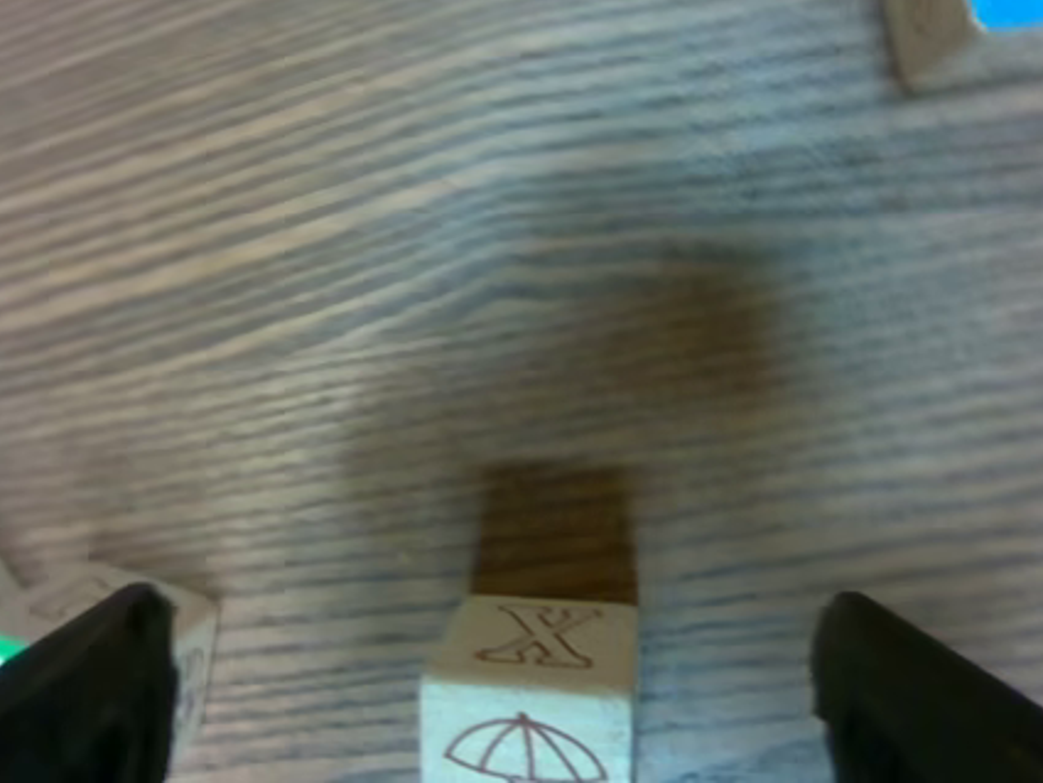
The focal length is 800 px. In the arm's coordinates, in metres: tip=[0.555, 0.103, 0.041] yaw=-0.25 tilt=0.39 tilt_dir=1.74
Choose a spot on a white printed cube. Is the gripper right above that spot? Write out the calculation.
White printed cube: pixel (11, 624)
Where the gripper would land: (555, 518)
Error right in the image: about -0.087 m
Error up in the image: about -0.016 m
Image right, in the arm's axes = (cos(yaw), sin(yaw)) = (cos(-0.25), sin(-0.25)) = (0.969, -0.247)
Image up, in the arm's axes = (-sin(yaw), cos(yaw)) = (0.247, 0.969)
Move = error right * image right + error up * image up = -0.087 * (0.969, -0.247) + (-0.016) * (0.247, 0.969) = (-0.088, 0.006) m
New position = tip + move = (0.555, 0.103) + (-0.088, 0.006) = (0.467, 0.109) m
Distance to move = sqrt((-0.088)^2 + 0.006^2) = 0.088 m
Lined up (within 0.02 m)? 0.088 >= 0.02, so no
